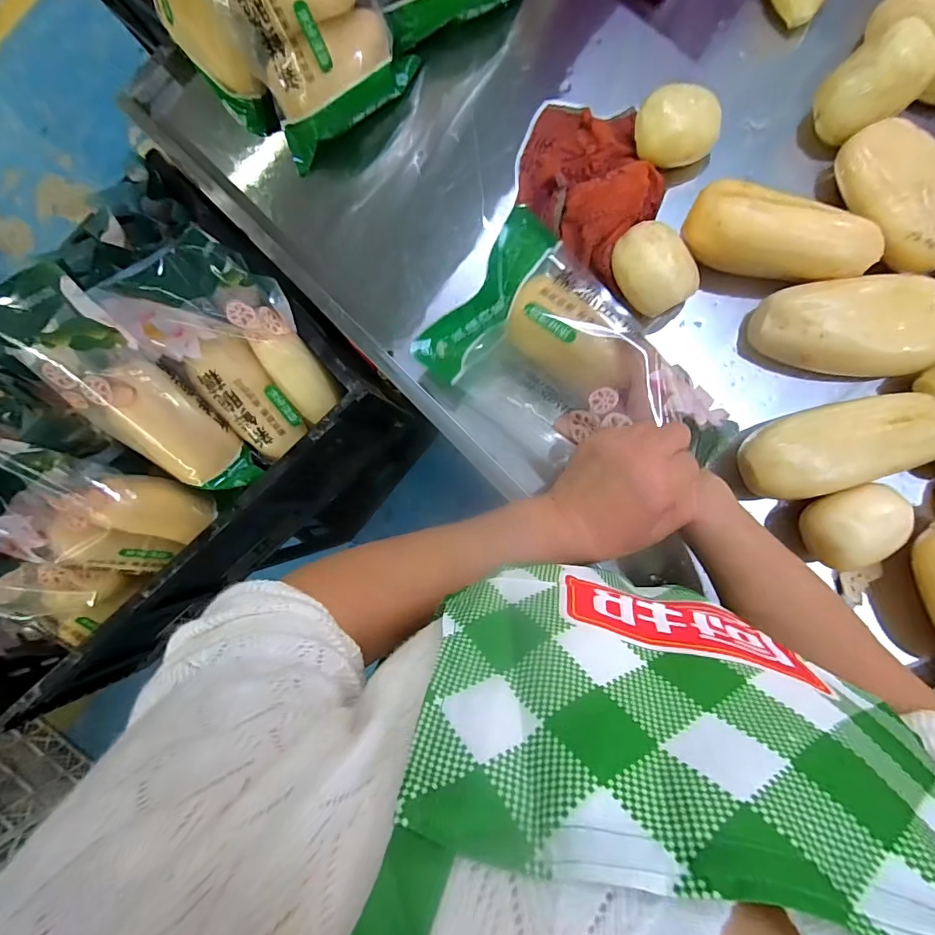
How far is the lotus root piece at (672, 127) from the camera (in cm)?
46.1
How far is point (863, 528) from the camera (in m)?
0.40
